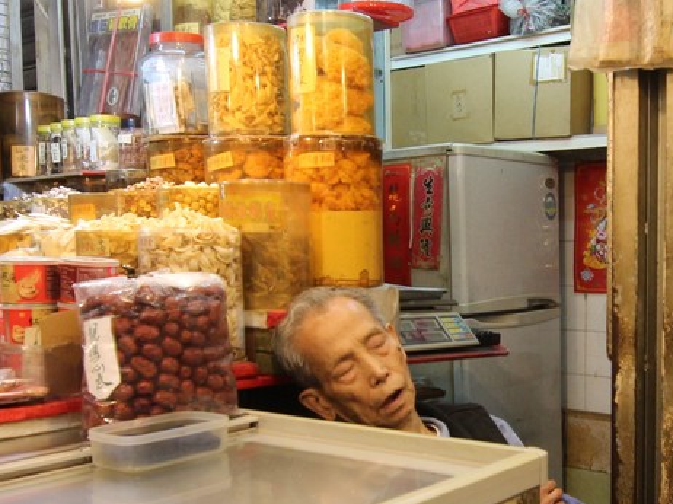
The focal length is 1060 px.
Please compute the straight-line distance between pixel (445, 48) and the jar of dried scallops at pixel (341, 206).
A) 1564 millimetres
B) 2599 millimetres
A)
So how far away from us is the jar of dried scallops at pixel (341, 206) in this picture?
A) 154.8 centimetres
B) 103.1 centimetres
A)
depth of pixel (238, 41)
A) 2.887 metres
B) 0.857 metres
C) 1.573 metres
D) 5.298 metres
C)
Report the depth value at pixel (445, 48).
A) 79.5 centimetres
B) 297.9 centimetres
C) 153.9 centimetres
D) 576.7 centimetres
B)
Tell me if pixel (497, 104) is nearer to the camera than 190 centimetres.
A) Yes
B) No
B)
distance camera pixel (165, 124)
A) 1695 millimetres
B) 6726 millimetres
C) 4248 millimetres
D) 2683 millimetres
A)
